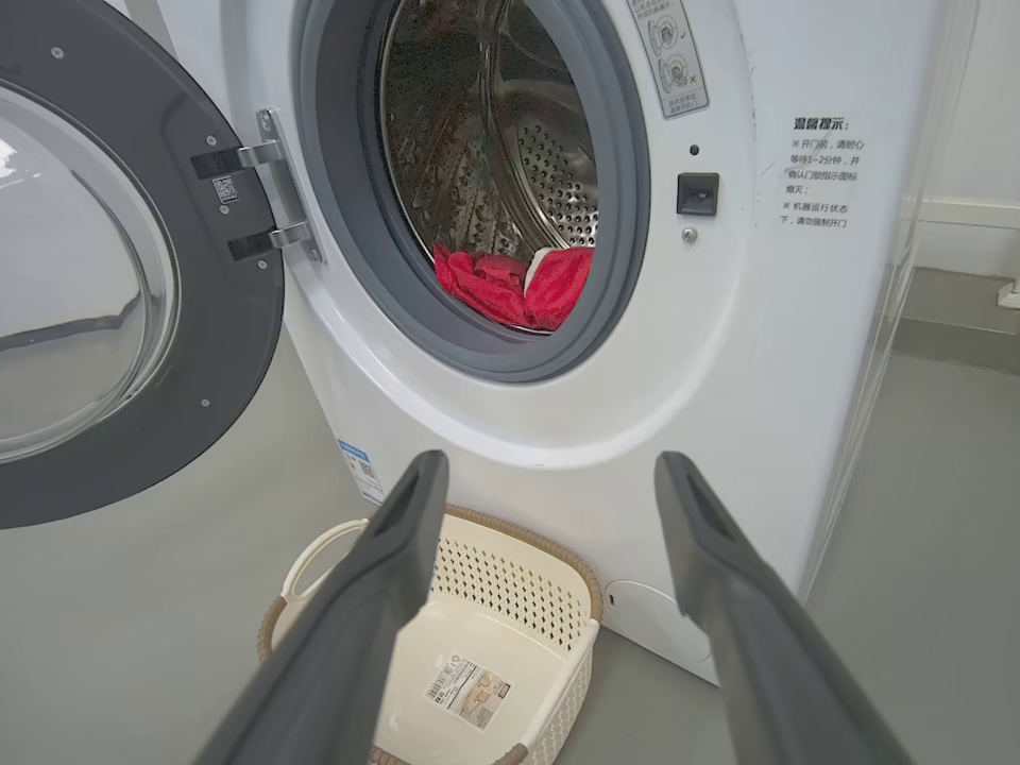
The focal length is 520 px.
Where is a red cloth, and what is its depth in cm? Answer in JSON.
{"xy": [480, 277], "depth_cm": 50.4}
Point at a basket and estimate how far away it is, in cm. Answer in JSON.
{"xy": [490, 665], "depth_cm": 52.2}
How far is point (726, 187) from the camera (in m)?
0.26
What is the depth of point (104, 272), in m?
0.41
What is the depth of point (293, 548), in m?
0.70
